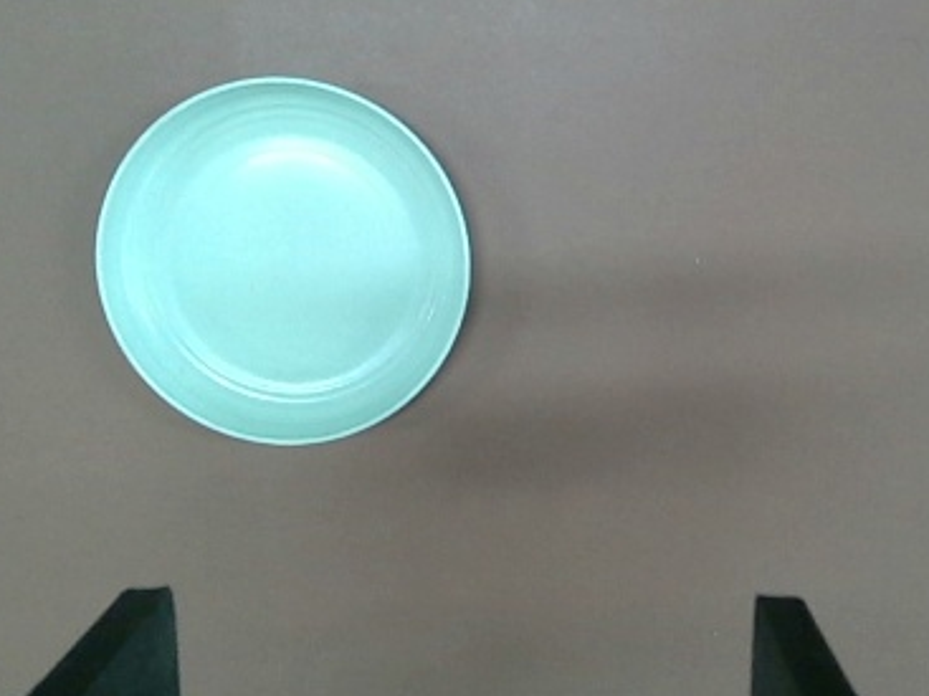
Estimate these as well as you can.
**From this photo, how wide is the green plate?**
Approximately 7.9 in.

